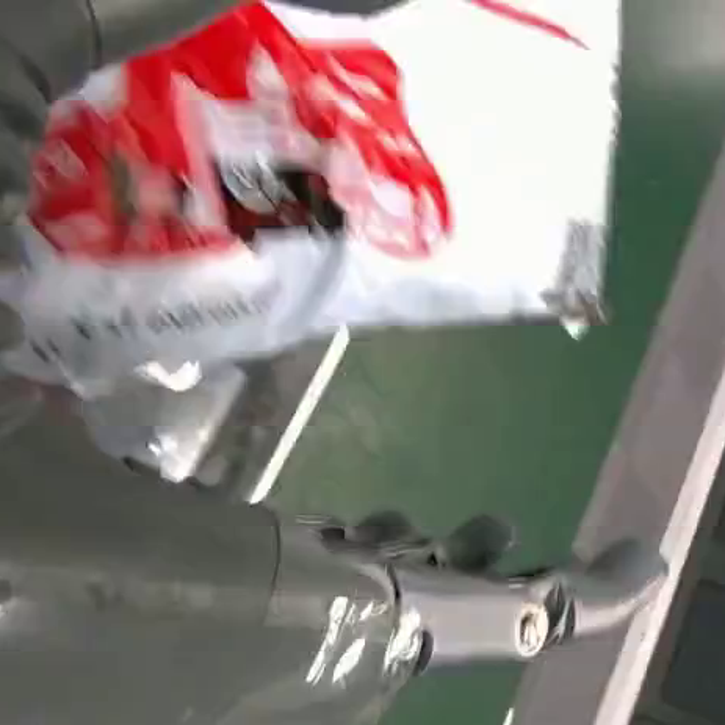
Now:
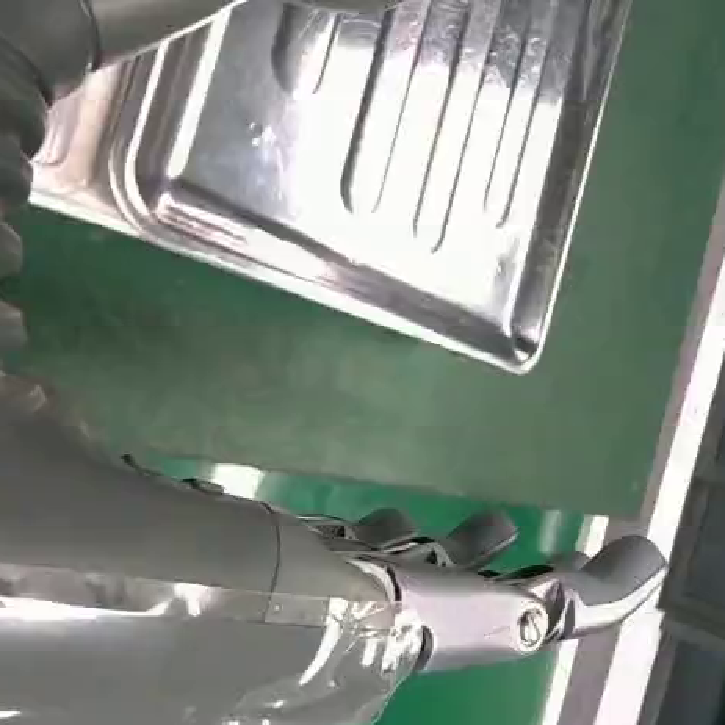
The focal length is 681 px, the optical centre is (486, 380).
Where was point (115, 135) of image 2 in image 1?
out of view
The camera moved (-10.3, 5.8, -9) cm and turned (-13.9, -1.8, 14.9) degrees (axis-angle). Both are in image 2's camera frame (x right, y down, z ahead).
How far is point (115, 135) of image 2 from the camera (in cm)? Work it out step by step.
Match in image 1: out of view, so can't triangulate
Estimated depth ~ 19.1 cm
